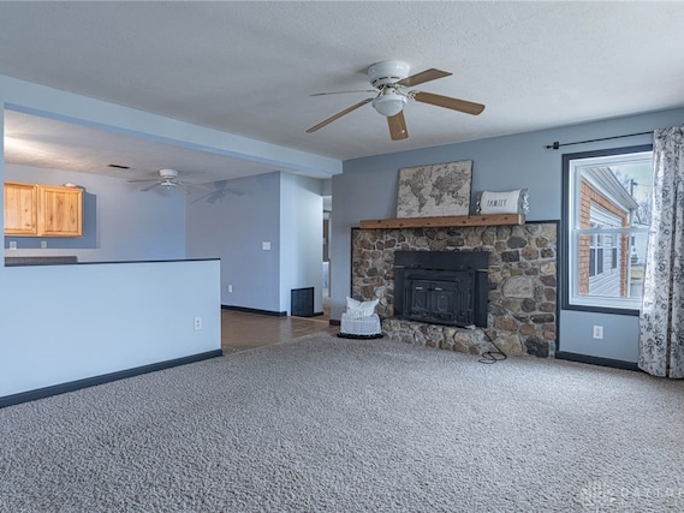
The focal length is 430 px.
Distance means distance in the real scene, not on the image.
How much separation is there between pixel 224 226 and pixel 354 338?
356 cm

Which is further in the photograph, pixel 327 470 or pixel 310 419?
pixel 310 419

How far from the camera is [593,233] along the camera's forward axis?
4.35m

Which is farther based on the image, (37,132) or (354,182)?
(354,182)

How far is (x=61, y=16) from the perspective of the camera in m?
2.22

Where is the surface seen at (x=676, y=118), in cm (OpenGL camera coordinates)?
(285, 118, -381)

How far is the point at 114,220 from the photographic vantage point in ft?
23.8

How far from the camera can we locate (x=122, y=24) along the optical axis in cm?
230

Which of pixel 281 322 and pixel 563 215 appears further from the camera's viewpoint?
pixel 281 322

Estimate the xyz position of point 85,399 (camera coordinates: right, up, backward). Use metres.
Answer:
(-1.86, -1.04, -3.09)

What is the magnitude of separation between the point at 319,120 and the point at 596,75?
223cm

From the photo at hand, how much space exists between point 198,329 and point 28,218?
3.69 m

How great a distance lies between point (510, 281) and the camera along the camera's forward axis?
4.63m

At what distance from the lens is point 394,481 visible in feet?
6.87

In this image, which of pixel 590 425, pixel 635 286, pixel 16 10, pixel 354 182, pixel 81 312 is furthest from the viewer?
pixel 354 182

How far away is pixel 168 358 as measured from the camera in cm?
400

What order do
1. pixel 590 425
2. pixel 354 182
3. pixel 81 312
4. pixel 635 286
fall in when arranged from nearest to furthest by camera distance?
pixel 590 425
pixel 81 312
pixel 635 286
pixel 354 182

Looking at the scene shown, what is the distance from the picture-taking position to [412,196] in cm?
526

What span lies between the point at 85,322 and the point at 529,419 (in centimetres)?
333

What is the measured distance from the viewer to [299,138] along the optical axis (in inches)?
188

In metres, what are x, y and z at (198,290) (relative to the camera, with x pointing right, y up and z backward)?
(-1.42, -0.33, -4.27)

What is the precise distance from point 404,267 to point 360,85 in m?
2.65

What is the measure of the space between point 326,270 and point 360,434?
711 cm
